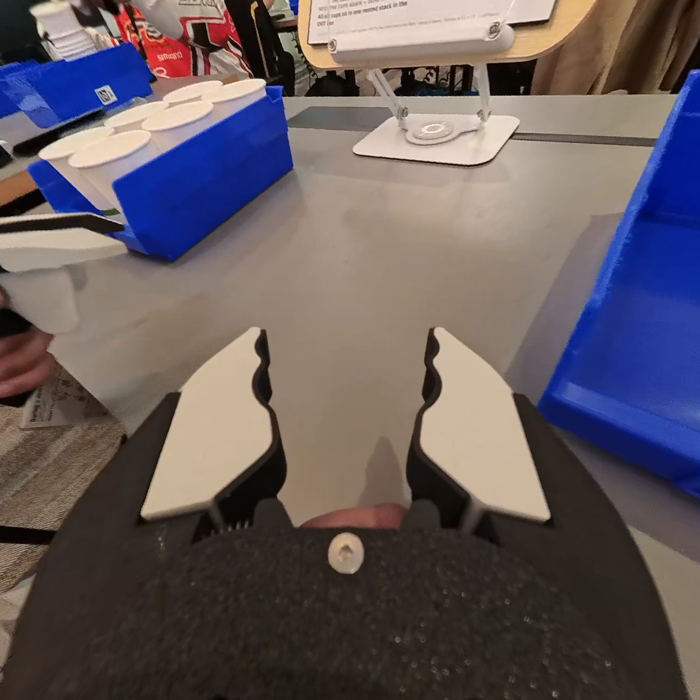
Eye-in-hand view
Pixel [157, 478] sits 6 centimeters from the camera.
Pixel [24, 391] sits 21 centimeters from the camera.
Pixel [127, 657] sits 4 centimeters from the camera.
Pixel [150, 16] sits 87 centimeters from the camera.
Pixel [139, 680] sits 4 centimeters from the camera.
